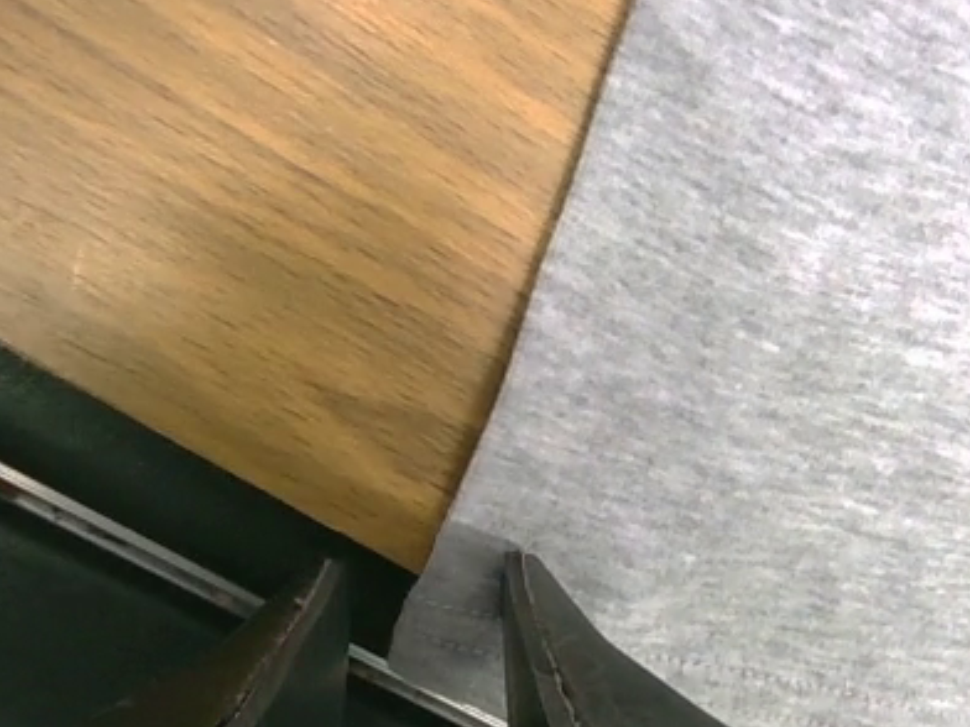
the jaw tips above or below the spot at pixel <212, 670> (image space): above
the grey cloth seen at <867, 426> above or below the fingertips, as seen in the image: above
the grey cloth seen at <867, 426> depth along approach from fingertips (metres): 0.02
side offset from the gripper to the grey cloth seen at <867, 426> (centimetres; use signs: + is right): +7
